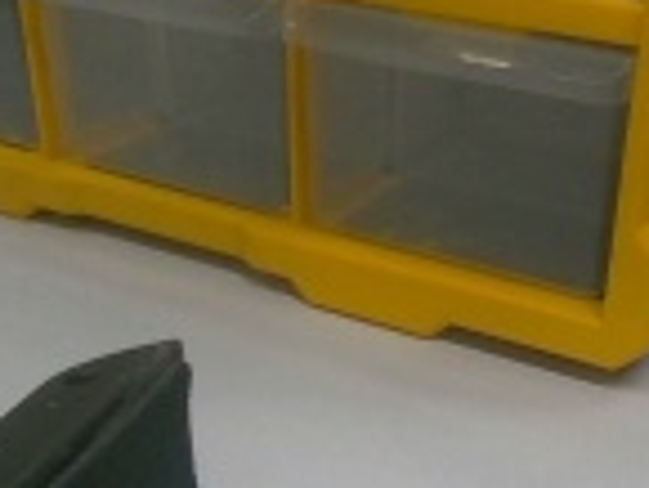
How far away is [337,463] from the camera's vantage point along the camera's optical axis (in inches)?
10.75

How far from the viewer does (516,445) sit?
277 millimetres

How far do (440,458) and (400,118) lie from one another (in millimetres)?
114

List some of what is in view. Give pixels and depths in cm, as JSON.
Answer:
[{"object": "yellow box", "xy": [445, 288], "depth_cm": 32.2}]

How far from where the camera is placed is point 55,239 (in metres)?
0.414

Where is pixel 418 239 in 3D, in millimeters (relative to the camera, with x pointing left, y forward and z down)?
(-33, 336, -1)

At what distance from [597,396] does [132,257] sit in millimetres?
193

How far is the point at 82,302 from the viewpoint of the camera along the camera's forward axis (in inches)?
14.32

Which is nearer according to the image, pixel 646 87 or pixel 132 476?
pixel 132 476

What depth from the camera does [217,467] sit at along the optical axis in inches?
10.79

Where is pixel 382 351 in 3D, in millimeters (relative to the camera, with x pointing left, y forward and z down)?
(-20, 328, 36)

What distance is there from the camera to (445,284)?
32.1cm

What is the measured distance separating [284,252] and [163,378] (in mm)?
261

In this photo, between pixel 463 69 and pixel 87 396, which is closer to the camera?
pixel 87 396

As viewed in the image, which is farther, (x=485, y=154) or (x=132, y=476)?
(x=485, y=154)

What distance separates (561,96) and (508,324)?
3.06 inches

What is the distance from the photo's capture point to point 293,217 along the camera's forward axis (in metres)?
0.359

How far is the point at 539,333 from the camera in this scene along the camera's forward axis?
1.008 feet
